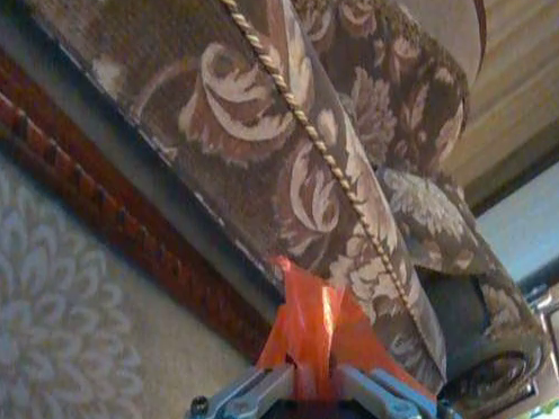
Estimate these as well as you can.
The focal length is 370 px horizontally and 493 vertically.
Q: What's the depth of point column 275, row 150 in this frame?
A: 50 centimeters.
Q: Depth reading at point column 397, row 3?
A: 122 centimeters.
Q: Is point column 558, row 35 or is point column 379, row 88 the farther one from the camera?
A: Point column 558, row 35.
